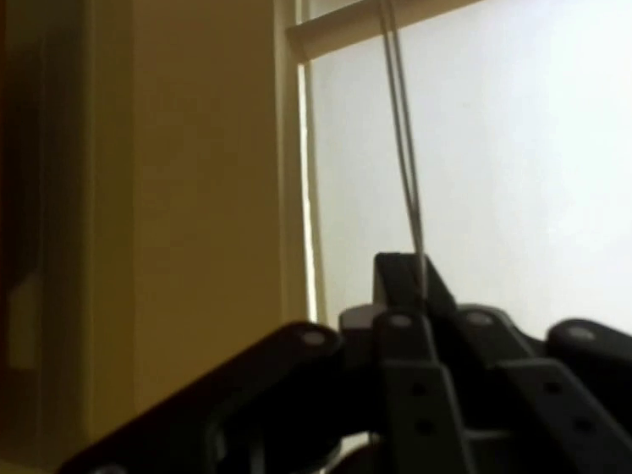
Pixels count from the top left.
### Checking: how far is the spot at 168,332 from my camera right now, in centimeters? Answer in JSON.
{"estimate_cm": 45.6}

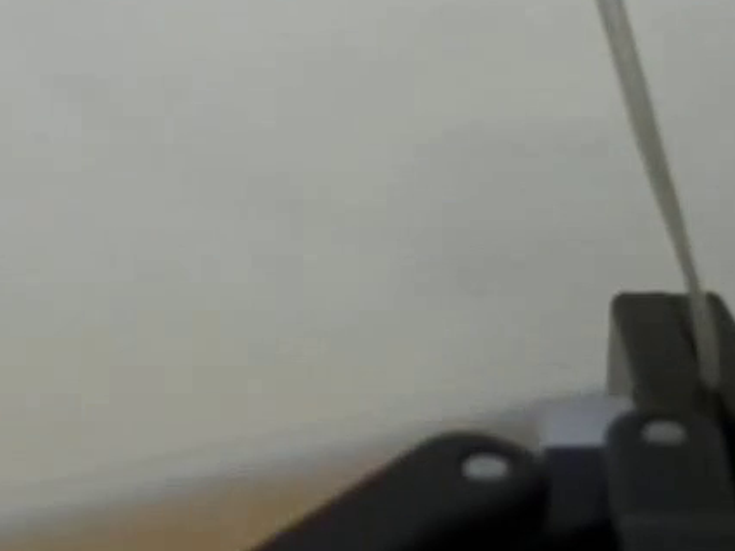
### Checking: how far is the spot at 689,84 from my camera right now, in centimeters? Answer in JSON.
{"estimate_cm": 25.6}

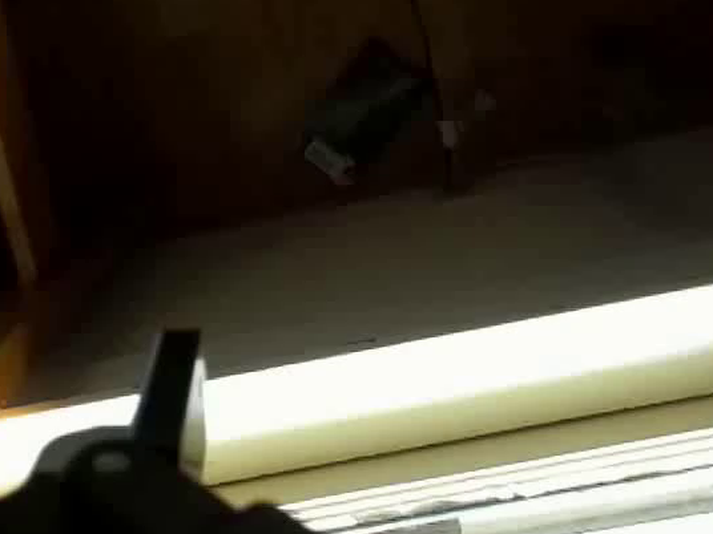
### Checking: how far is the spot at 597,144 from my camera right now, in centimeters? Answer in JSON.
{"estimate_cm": 133.6}

